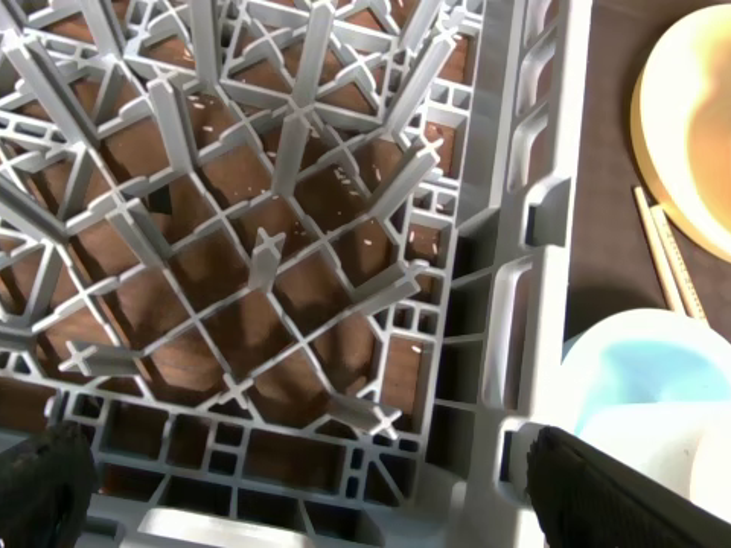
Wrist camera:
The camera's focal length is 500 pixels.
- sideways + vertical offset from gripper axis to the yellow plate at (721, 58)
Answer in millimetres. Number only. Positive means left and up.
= [-268, 58]
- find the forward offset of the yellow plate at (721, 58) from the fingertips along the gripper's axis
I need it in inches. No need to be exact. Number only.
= 11
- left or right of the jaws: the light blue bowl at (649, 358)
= right
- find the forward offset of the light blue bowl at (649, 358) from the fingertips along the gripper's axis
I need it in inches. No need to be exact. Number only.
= 5
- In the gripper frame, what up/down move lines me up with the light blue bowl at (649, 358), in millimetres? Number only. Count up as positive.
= -73
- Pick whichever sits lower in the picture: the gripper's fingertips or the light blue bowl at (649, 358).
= the gripper's fingertips
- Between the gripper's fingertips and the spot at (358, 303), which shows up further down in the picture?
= the gripper's fingertips
